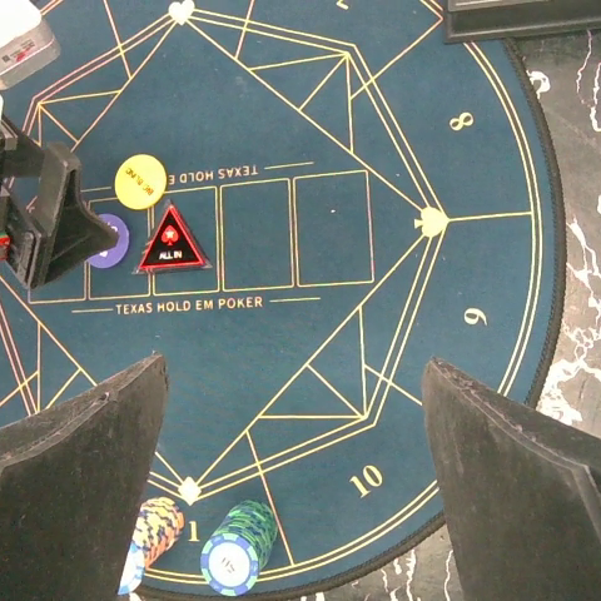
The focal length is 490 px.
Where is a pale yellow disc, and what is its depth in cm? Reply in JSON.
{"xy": [140, 180], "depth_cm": 42.7}
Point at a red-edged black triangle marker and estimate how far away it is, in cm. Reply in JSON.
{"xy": [174, 249], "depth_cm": 41.0}
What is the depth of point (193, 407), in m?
0.404
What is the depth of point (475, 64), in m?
0.371
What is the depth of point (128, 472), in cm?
11.6
